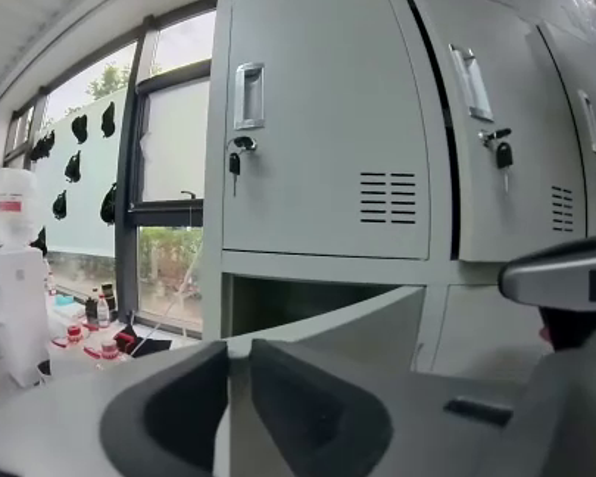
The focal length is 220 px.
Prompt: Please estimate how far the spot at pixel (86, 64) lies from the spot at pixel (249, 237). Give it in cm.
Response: about 254 cm

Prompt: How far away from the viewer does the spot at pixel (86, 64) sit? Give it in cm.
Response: about 109 cm

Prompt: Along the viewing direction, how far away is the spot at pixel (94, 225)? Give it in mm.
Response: about 1128 mm

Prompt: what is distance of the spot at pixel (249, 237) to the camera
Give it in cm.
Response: about 28 cm

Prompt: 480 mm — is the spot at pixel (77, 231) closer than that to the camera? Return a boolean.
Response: false

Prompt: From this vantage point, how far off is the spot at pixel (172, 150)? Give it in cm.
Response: about 105 cm

